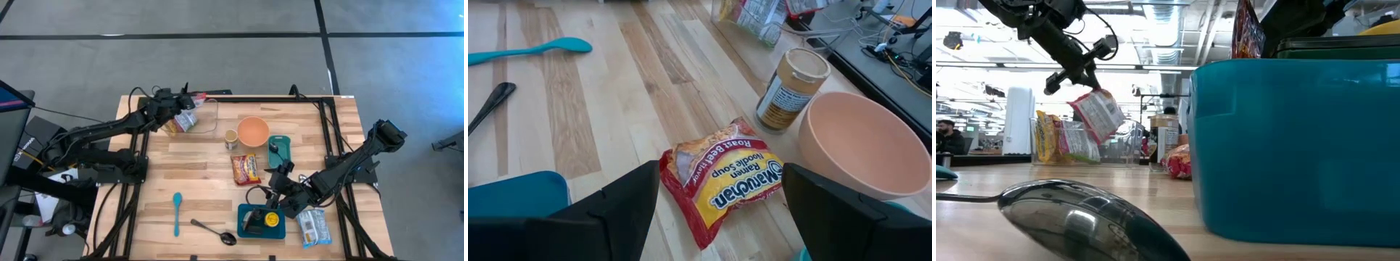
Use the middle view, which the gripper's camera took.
Is the gripper lined up with the small can @ (787,88) to within 0.04 m? Answer: No
Which way, and how far, should the hand shift sideways to be centered on the pink bowl @ (860,145)? Answer: Right by 0.219 m
In the direction the gripper is pointing, how far off is the pink bowl @ (860,145)? Answer: Roughly 0.211 m
